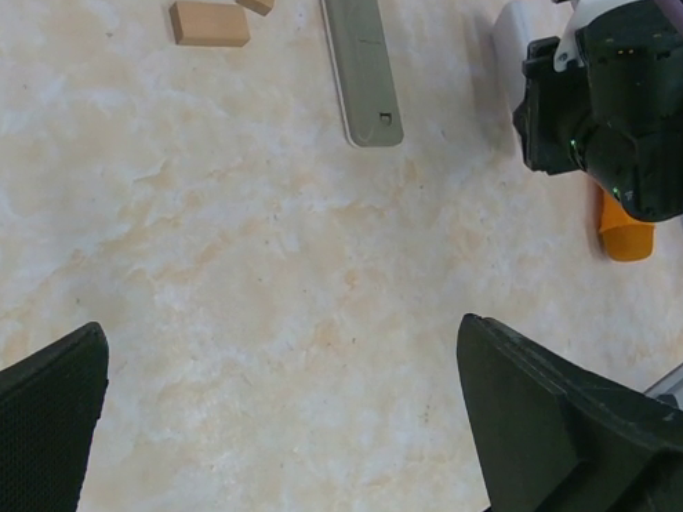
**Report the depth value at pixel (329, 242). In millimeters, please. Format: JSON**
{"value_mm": 431}

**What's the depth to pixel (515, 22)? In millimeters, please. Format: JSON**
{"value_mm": 575}

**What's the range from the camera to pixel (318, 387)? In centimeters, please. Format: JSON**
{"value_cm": 40.6}

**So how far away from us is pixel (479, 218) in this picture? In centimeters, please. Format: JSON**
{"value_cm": 53.4}

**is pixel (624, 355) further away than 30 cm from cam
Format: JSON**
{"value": true}

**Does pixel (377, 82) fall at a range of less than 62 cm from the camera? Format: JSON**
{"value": true}

